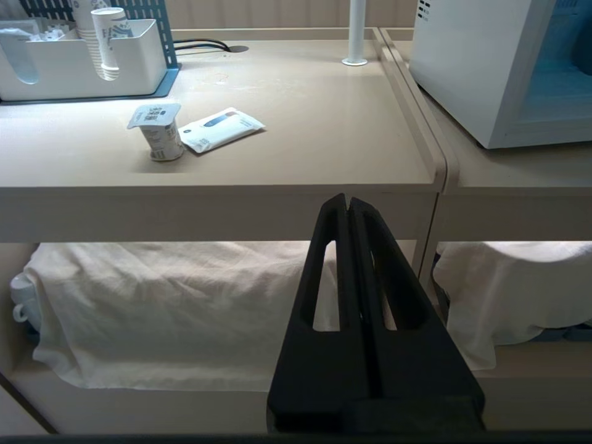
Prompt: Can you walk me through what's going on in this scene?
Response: A black gripper points toward a beige counter holding a small lidded cup and a flat white packet. A white bin of supplies stands at the back left, and part of a white boxy unit with a blue interior shows on the right. Below the counter, pale cloths are draped over items on the lower shelf.

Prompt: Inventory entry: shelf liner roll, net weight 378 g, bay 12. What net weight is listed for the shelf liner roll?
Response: 378 g

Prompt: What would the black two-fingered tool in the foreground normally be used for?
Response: Grasping and picking up objects

Prompt: The cup near (156, 131) is how far from the camera (cm)? A rough figure will do.
Response: The depth is 53 cm.

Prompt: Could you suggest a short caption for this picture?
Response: Gripper facing a tidy beige counter

Prompt: I need to know which of the surface at (452, 143) and the surface at (193, 349) is farther from the camera.
Response: The surface at (193, 349) is more distant.

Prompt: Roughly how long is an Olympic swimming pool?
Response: An Olympic swimming pool is 50 metres long.

